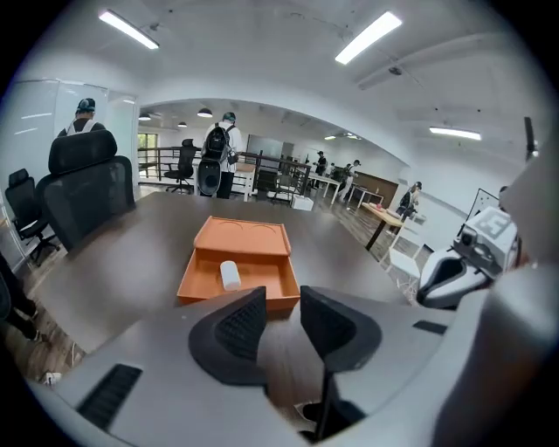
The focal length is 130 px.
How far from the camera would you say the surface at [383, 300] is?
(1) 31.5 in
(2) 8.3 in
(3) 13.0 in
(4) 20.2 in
3
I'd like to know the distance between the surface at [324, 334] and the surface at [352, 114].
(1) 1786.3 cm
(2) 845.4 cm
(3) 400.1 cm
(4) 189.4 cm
3
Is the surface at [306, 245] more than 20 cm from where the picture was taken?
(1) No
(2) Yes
2
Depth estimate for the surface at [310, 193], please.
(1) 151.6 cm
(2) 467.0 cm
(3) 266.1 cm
2
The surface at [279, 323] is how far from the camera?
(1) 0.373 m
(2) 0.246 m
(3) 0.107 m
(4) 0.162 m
2
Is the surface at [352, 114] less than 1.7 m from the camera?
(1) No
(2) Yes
1
